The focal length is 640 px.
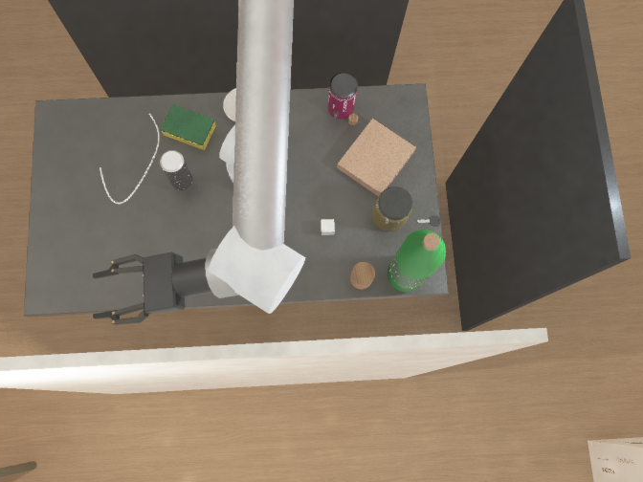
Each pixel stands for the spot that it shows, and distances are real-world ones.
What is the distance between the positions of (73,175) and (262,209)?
0.79 meters

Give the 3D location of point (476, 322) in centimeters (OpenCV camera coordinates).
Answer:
(50.8, 26.9, 212.0)

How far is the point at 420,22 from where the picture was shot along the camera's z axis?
2611 mm

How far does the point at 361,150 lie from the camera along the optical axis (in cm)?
155.6

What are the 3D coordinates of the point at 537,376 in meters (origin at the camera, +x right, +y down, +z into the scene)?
(0.760, 0.477, 2.274)

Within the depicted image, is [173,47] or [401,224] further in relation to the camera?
[173,47]

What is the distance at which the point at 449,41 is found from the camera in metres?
2.59

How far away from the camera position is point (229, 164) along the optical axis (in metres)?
1.53

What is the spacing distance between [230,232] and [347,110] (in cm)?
69.7

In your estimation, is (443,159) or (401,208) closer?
(401,208)

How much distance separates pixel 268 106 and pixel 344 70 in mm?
1353

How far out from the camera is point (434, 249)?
1220 mm

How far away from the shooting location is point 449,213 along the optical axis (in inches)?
94.72

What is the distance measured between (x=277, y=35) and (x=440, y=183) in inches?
63.20

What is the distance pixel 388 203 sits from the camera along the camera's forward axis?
144.3cm

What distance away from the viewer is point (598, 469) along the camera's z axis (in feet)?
7.05

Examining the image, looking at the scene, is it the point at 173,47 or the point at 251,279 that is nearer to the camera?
the point at 251,279

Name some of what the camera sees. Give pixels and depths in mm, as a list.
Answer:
- can [342, 95]: 1490 mm
- box [376, 157]: 1553 mm
- jar [392, 208]: 1440 mm
